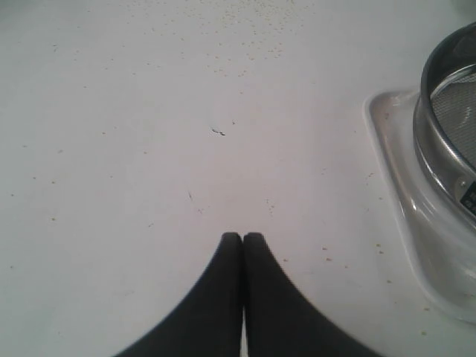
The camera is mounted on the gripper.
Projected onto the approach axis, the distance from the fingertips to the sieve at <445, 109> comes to 19.0 cm.
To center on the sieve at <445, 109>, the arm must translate right.
